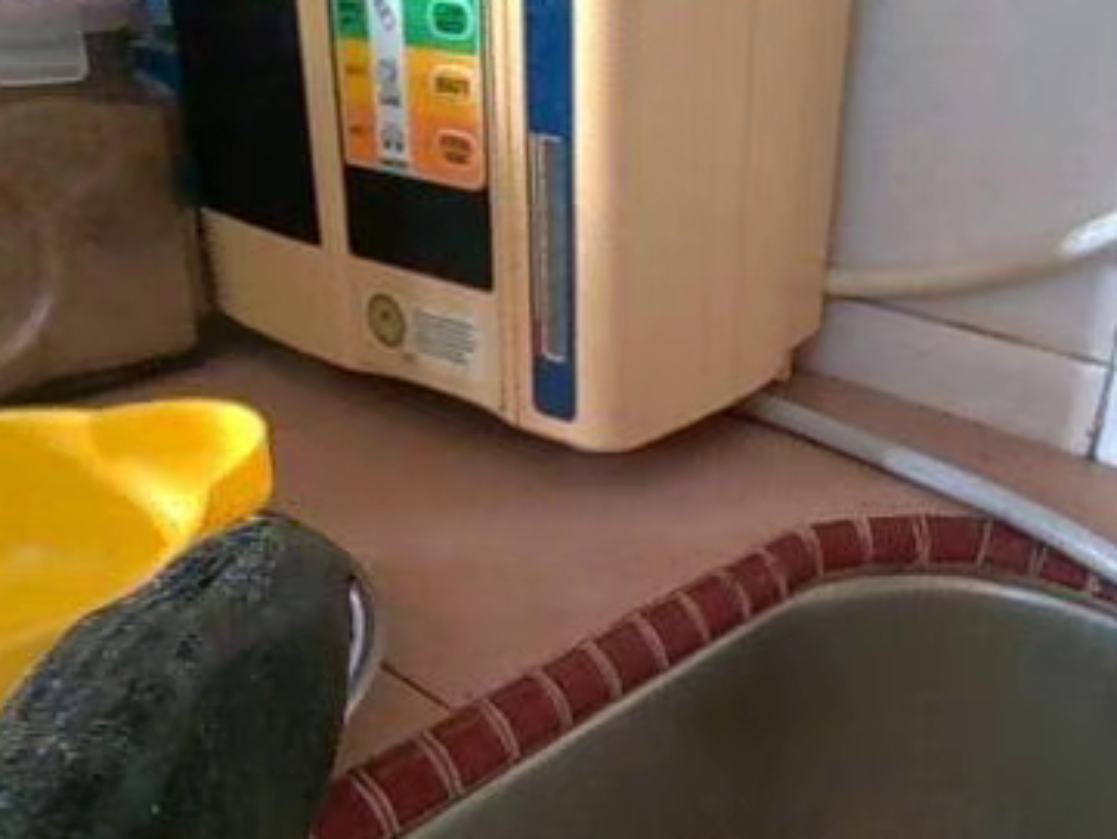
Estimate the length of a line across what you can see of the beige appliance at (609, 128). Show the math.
Physical size ≈ 24.0 cm
Edge pixels: (193, 128), (836, 128)
Size in pixels = 836 - 193 = 643 px
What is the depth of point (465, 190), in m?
0.382
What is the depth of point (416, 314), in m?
0.415
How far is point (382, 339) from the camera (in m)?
0.430
